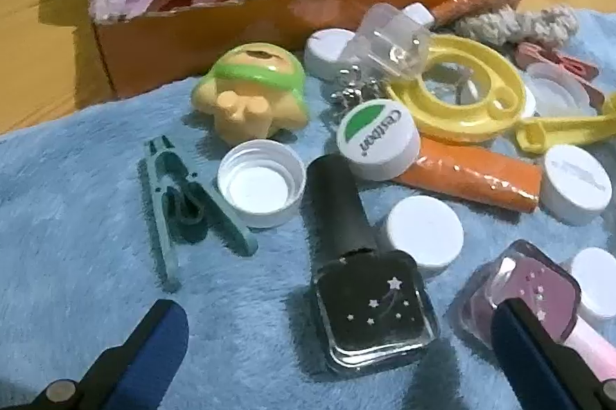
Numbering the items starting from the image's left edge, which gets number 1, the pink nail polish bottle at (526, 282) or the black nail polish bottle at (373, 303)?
The black nail polish bottle
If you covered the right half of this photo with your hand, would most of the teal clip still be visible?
Yes
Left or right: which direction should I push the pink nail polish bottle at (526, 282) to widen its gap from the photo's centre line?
Right
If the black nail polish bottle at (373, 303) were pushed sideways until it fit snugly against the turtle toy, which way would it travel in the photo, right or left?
Left
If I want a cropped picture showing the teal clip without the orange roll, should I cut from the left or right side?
Right
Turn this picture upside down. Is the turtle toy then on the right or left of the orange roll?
Right
